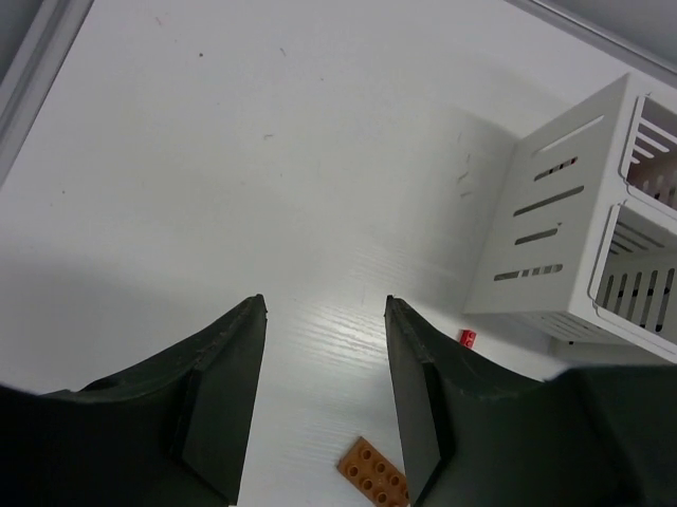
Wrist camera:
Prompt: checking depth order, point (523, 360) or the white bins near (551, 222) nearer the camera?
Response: the white bins near (551, 222)

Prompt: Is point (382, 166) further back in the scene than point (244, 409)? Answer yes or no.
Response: yes

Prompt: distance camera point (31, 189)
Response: 0.304 m or so.

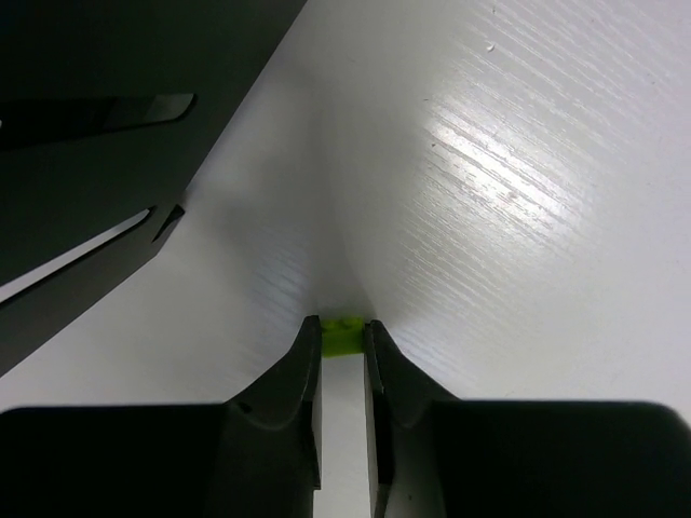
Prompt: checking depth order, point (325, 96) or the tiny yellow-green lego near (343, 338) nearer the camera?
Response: point (325, 96)

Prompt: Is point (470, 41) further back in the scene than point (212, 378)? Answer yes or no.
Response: no

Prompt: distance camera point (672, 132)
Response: 0.122 m or so.

